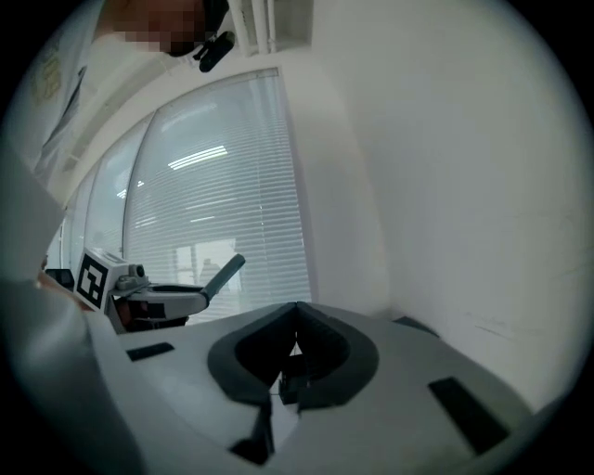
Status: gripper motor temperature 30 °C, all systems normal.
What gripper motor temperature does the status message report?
30 °C
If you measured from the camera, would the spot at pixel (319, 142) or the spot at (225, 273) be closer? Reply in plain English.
That would be the spot at (225, 273).
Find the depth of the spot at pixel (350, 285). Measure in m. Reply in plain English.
Estimated at 0.461m.
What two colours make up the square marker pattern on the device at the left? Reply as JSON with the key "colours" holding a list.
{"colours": ["black", "white"]}
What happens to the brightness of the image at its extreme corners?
It fades to black
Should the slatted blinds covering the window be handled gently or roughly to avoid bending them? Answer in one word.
Gently
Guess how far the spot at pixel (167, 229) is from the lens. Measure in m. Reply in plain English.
Approximately 0.518m.
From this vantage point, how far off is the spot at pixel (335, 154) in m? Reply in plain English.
The spot at pixel (335, 154) sits about 0.518m away.
